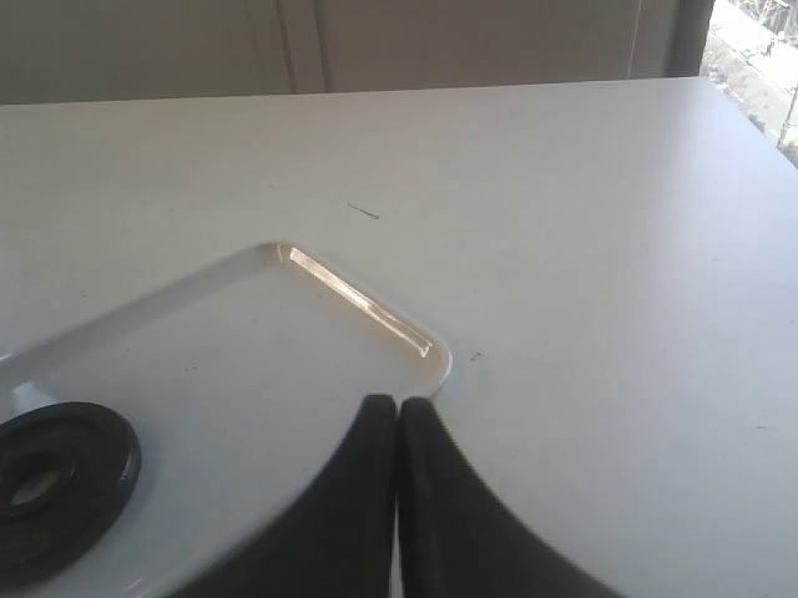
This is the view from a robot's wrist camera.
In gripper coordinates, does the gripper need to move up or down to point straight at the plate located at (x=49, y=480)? down
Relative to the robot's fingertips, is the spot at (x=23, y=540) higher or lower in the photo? lower
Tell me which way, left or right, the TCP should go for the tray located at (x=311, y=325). left
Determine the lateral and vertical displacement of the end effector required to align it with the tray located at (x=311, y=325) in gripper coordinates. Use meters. left: 0.050 meters, then down: 0.091 meters
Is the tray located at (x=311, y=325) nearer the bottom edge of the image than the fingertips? no
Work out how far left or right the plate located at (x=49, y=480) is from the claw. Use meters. left: 0.167 meters
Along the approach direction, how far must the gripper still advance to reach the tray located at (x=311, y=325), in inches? 9.5 inches
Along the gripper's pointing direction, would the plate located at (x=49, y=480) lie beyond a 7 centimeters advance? yes
